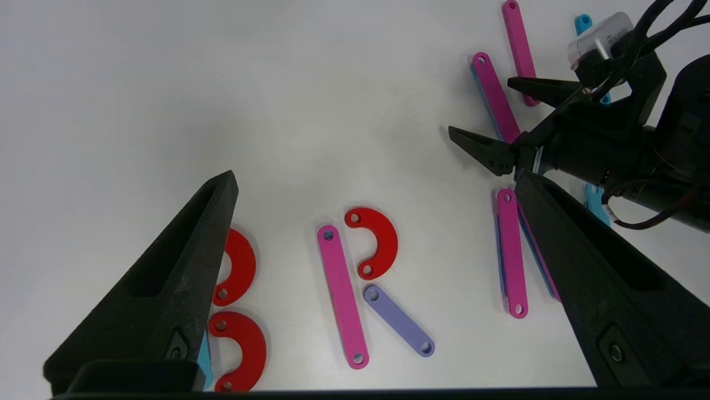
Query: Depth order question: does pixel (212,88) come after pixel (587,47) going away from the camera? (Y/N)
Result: Y
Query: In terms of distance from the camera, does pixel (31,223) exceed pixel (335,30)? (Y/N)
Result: N
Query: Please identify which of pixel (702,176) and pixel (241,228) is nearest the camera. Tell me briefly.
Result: Pixel (702,176) is closer.
